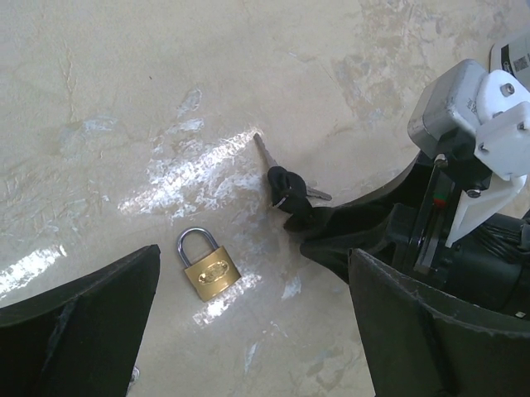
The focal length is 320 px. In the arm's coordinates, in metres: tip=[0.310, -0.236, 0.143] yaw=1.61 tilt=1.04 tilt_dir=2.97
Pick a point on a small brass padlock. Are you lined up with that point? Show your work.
Small brass padlock: at (214, 273)
Where the gripper would land if lowered straight down: (208, 253)
Offset right in the image ≈ 0.004 m
Offset up in the image ≈ -0.015 m
Image right, in the arm's axes = (cos(yaw), sin(yaw)) = (cos(1.61), sin(1.61)) = (-0.039, 0.999)
Image up, in the arm's axes = (-sin(yaw), cos(yaw)) = (-0.999, -0.039)
Move = offset right × image right + offset up × image up = 0.004 × (-0.039, 0.999) + (-0.015) × (-0.999, -0.039) = (0.015, 0.005) m
Goal = tip + move = (0.310, -0.236) + (0.015, 0.005) = (0.325, -0.231) m
Distance to move = √(0.015² + 0.005²) = 0.016 m
Lined up (within 0.02 m)? 0.016 < 0.02, so yes
